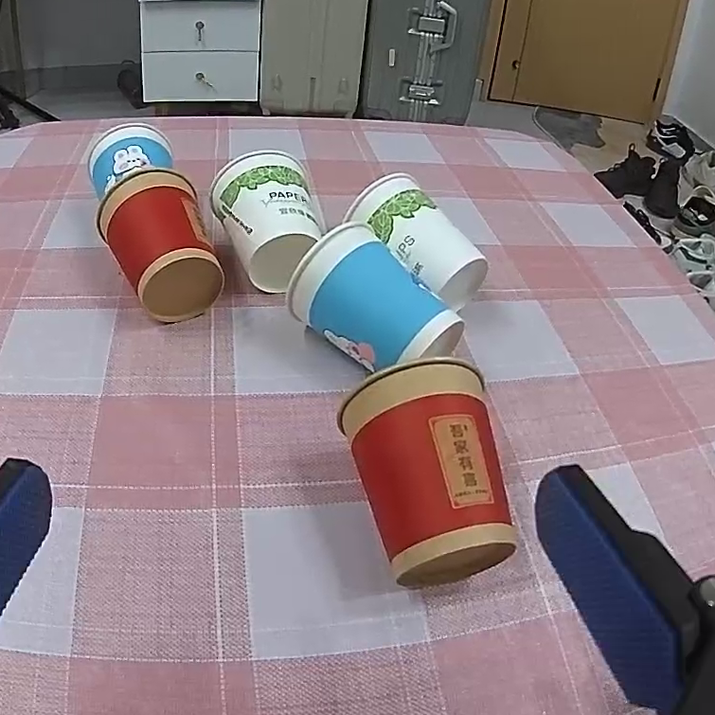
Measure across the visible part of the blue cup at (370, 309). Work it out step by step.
True span: about 5.9 cm
Edges: (334, 346), (408, 273)
Span in pixels = sqrt((408 - 334)^2 + (346 - 273)^2) = 104 px
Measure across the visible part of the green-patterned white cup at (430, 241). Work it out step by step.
True span: about 9.9 cm
Edges: (366, 188), (481, 284)
Span in pixels = sqrt((481 - 366)^2 + (284 - 188)^2) = 150 px
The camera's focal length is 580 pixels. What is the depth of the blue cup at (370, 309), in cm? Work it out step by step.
Distance = focal length * true span / span in pixels = 580 * 5.9 / 104 = 32.9 cm
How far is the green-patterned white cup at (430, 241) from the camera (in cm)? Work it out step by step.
Distance = focal length * true span / span in pixels = 580 * 9.9 / 150 = 38.3 cm
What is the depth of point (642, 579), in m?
0.071
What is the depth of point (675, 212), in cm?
147.4
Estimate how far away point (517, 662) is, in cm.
20.5
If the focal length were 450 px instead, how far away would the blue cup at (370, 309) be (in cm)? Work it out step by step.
Distance = focal length * true span / span in pixels = 450 * 5.9 / 104 = 25.5 cm
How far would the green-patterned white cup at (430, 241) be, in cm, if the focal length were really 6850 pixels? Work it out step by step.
Distance = focal length * true span / span in pixels = 6850 * 9.9 / 150 = 452.1 cm
